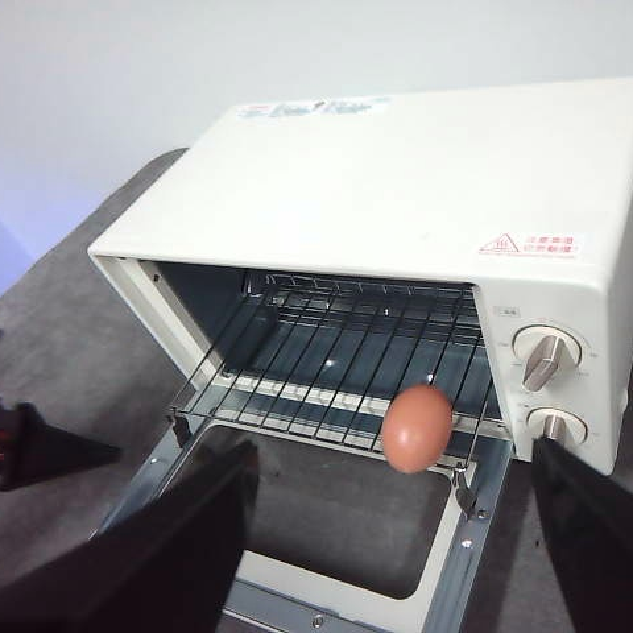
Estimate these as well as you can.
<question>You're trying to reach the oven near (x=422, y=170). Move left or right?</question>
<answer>Right.</answer>
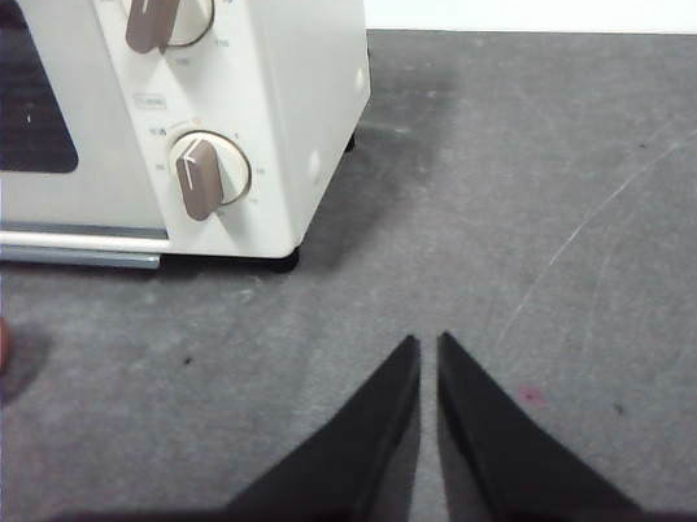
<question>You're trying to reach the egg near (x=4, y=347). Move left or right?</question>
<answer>Left.</answer>
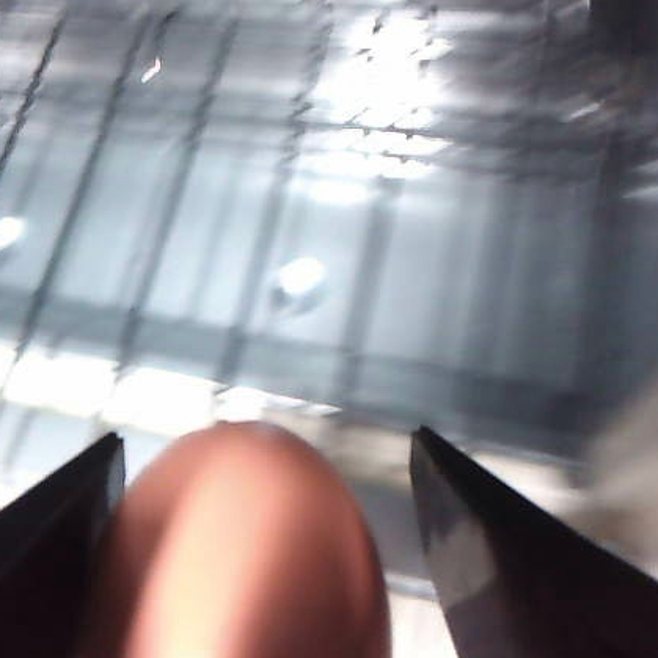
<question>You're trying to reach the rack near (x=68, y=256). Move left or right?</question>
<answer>Left.</answer>
